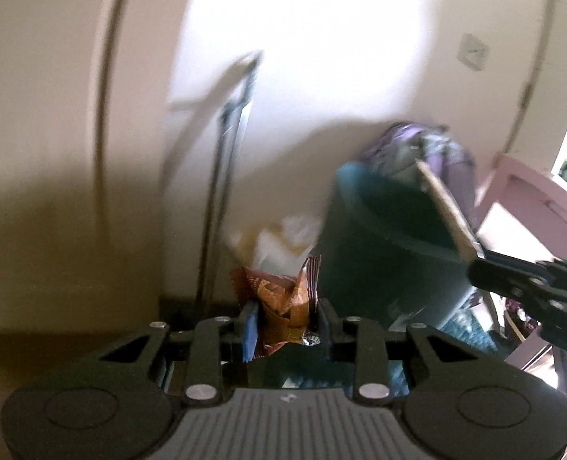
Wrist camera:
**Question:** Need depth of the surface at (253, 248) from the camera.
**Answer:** Somewhere near 29.2 inches.

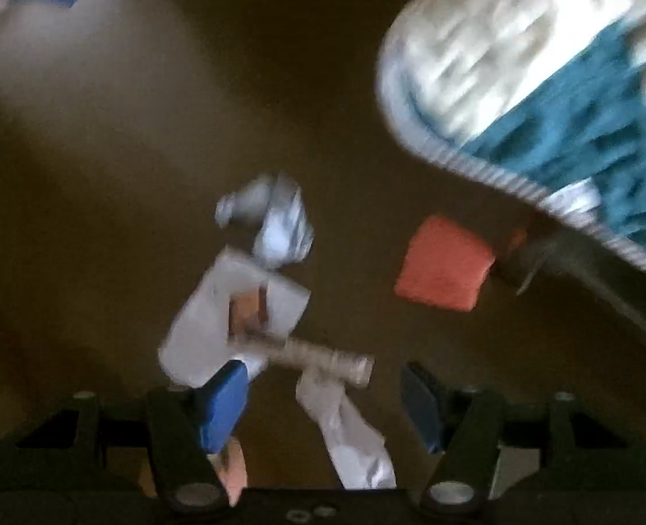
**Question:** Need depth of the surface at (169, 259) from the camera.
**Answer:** Somewhere near 19.8 inches.

